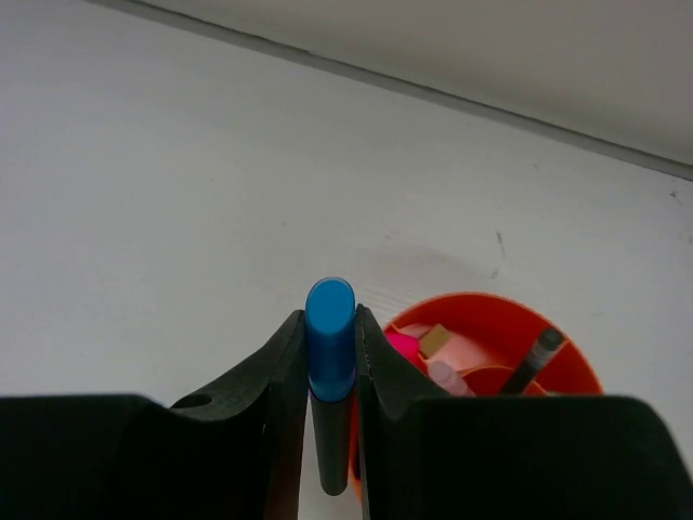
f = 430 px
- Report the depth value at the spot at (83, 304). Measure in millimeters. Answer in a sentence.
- The range from the camera to the spot at (83, 304) is 325 mm.
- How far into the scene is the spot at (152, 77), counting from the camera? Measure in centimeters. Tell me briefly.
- The spot at (152, 77) sits 39.5 cm from the camera.
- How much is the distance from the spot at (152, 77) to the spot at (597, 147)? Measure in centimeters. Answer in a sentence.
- In the real scene, the spot at (152, 77) and the spot at (597, 147) are separated by 42.7 cm, point to point.
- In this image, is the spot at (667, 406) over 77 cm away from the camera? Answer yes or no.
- no
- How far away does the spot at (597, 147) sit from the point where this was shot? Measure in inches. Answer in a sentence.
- From where the picture was taken, the spot at (597, 147) is about 16.1 in away.
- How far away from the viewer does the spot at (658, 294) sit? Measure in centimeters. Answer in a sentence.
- The camera sees the spot at (658, 294) at a depth of 35.7 cm.
